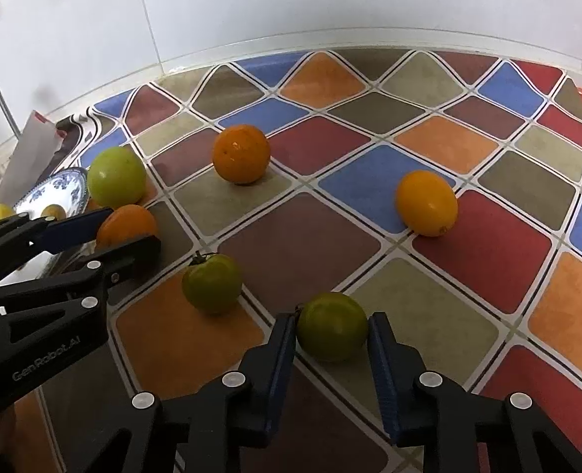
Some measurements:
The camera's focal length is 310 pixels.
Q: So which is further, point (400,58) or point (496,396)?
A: point (400,58)
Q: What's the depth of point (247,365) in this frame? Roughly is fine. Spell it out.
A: four inches
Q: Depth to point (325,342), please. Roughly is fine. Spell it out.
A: four inches
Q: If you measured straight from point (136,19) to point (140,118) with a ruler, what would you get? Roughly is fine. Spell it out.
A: five inches
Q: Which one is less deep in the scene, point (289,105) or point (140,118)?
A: point (289,105)
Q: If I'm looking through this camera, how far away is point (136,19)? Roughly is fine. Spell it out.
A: eleven inches
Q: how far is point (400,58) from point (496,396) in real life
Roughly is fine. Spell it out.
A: twelve inches
